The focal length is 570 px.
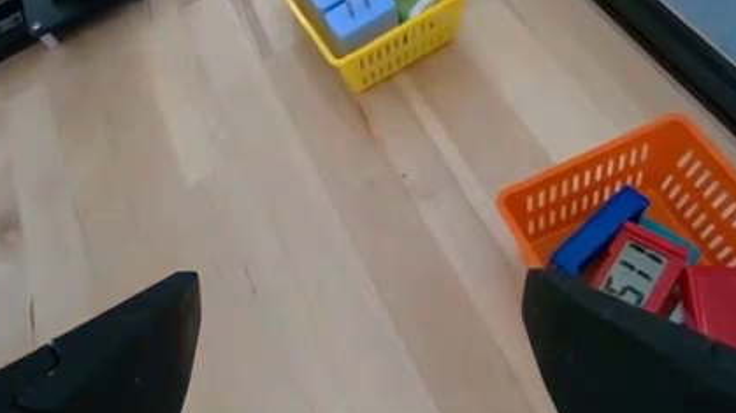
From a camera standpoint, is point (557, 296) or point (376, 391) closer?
point (557, 296)

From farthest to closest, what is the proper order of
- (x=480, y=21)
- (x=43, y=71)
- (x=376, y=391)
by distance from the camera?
(x=43, y=71), (x=480, y=21), (x=376, y=391)

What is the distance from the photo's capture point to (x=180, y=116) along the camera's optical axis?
461 millimetres

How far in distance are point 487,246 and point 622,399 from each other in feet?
0.95

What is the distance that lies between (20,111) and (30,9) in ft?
0.34

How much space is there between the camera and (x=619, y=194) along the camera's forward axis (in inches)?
12.94

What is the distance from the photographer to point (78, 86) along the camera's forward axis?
0.50 m

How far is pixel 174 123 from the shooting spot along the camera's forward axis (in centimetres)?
45.8

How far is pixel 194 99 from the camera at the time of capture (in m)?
0.47

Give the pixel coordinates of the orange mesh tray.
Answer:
(712,238)

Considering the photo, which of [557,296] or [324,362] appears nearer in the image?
[557,296]

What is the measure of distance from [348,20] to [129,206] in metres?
0.22

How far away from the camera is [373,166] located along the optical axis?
0.41 meters

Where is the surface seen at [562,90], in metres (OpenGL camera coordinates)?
(0.134, 0.081, -0.407)

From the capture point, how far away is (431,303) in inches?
14.11

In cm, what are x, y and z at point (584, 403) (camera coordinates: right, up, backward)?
(3.3, -3.0, -9.1)

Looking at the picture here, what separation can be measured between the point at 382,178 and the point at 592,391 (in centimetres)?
31.8

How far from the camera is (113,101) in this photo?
0.48m
